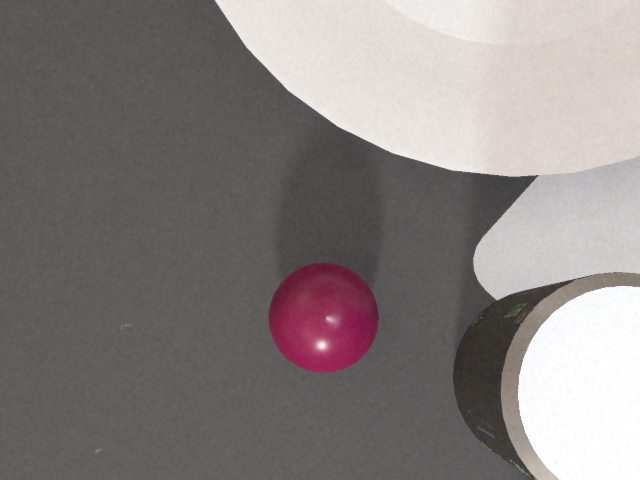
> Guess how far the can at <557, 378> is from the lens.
About 11.8 in.
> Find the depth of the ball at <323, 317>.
About 15.1 in.
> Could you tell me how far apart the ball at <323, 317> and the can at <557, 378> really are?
About 4.1 in.
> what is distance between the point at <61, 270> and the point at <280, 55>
About 4.6 in.
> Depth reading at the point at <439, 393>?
About 16.5 in.
